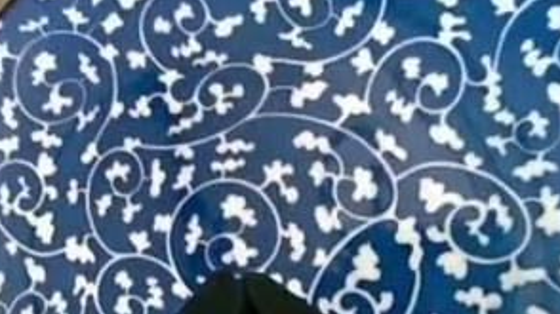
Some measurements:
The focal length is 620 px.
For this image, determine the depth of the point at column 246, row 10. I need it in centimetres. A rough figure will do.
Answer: around 19 cm
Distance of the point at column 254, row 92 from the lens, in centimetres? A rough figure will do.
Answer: around 19 cm
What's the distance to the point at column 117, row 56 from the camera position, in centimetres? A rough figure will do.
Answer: around 20 cm
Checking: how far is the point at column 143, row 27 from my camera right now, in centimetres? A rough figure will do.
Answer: around 19 cm
